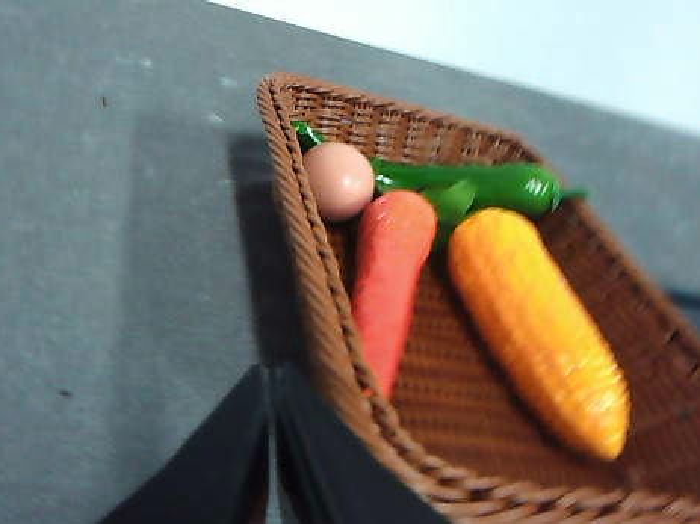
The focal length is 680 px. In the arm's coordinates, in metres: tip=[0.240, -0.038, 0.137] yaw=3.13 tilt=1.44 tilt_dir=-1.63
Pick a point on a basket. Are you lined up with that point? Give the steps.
Basket: at (564, 497)
Where the gripper would land if lowered straight down: below the picture
Offset right in the picture ≈ 0.110 m
Offset up in the picture ≈ 0.047 m
Picture right, in the arm's axes = (cos(yaw), sin(yaw)) = (cos(3.13), sin(3.13)) = (-1.000, 0.012)
Picture up, in the arm's axes = (-sin(yaw), cos(yaw)) = (-0.012, -1.000)
Move = offset right × picture right + offset up × picture up = 0.110 × (-1.000, 0.012) + 0.047 × (-0.012, -1.000) = (-0.111, -0.046) m
New position = tip + move = (0.240, -0.038) + (-0.111, -0.046) = (0.129, -0.084) m
Length of the move = √((-0.111)² + (-0.046)²) = 0.120 m
Lined up (within 0.02 m)? 0.120 ≥ 0.02, so no
